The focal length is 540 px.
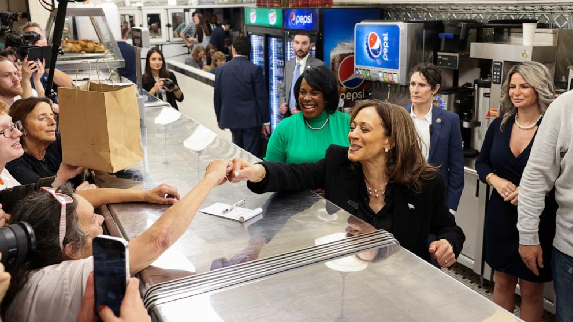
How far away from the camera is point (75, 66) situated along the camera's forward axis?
5.04 metres

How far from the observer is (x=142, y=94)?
427cm

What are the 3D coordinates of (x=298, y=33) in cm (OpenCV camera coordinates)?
(14, -145, 613)

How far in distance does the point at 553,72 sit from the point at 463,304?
280 cm

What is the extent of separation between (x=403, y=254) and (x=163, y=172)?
1.20m

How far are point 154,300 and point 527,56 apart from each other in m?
3.05

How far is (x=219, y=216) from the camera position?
1872 millimetres

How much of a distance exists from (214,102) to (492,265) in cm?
418

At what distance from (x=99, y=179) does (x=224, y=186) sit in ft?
1.86

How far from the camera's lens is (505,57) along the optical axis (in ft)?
11.9

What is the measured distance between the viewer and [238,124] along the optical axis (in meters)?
6.30

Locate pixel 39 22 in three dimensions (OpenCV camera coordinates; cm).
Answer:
(-304, -171, 666)

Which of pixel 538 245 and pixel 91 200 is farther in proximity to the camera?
pixel 538 245

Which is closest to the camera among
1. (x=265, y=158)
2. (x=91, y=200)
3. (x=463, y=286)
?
(x=463, y=286)

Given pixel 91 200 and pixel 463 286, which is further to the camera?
pixel 91 200

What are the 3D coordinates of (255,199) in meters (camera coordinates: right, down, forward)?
(-0.12, 0.15, 2.06)

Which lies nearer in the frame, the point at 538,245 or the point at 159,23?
the point at 538,245

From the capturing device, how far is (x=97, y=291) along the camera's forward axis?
109 cm

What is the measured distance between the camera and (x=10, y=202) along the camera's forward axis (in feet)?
5.96

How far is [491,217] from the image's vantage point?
3.14 m

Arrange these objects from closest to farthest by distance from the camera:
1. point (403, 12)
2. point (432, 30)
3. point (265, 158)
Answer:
1. point (265, 158)
2. point (432, 30)
3. point (403, 12)

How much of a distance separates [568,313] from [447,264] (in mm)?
740

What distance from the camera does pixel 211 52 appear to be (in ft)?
31.8
